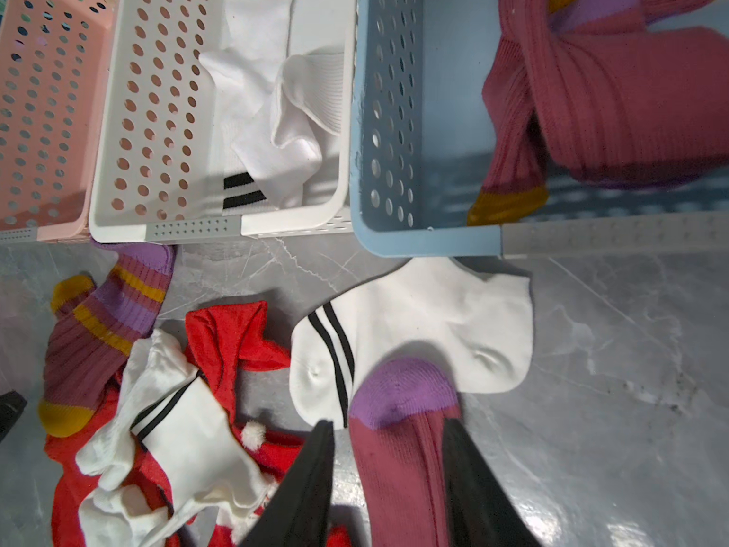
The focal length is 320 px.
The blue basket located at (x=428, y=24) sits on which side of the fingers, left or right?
right

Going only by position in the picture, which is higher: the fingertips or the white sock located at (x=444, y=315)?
the white sock located at (x=444, y=315)

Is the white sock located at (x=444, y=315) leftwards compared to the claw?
no

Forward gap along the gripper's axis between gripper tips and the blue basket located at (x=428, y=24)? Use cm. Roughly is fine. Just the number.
22

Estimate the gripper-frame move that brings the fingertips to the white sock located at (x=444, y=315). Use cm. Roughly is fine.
right: 4 / down: 4 / forward: 11

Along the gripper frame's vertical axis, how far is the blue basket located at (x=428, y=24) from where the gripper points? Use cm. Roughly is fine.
up: 13

